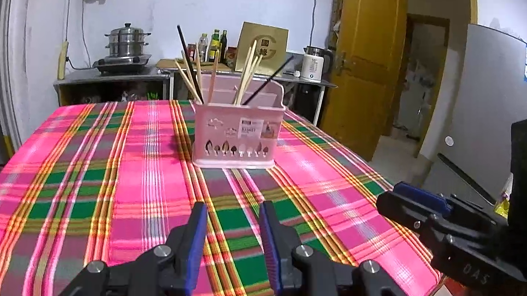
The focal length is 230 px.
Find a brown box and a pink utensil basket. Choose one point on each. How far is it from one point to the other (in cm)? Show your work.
Brown box: pixel (272, 39), depth ≈ 121.4 cm
Pink utensil basket: pixel (231, 136), depth ≈ 36.5 cm
Difference in the image plane ≈ 68.2 cm
Depth difference = 121.4 - 36.5 = 84.9 cm
Total distance = √(difference in the image plane² + depth difference²) = √(68.2² + 84.9²) = 108.9 cm
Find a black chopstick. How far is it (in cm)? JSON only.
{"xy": [193, 82], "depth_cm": 32.2}
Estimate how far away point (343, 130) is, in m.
1.735
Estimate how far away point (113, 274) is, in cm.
6.5
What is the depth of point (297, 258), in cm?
7.4
